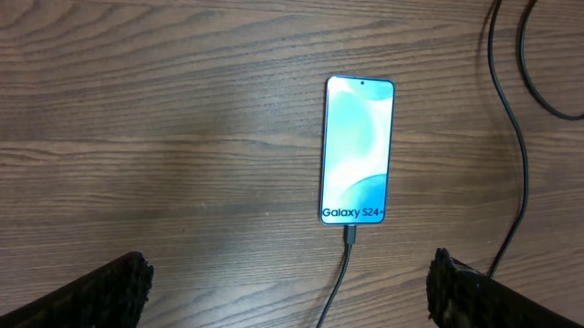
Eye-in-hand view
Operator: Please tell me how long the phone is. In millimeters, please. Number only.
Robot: 156
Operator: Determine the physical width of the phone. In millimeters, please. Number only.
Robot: 74
